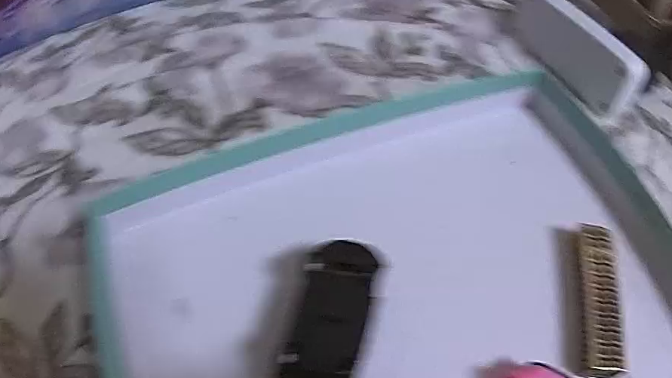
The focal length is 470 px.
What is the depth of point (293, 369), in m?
0.181
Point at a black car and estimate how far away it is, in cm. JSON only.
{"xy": [329, 322], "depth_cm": 18.9}
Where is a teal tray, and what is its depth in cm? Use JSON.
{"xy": [638, 209], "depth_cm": 20.7}
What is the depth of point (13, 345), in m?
0.230
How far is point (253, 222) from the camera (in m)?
0.247
